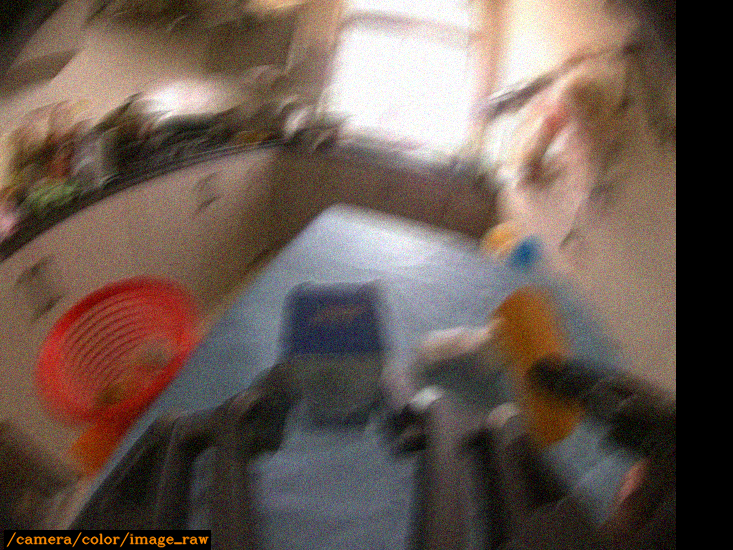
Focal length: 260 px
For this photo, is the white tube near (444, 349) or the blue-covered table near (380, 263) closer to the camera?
white tube
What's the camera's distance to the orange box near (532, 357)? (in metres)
0.119
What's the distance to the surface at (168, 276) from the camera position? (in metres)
0.859
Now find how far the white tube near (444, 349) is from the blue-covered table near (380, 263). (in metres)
0.207
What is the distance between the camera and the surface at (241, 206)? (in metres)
1.274
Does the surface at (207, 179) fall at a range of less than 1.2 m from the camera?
yes
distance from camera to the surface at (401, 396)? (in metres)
0.080
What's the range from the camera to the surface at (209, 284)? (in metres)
1.172
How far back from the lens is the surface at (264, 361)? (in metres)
0.215
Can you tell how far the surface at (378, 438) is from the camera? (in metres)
0.170
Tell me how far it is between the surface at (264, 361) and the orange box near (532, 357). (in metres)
0.207
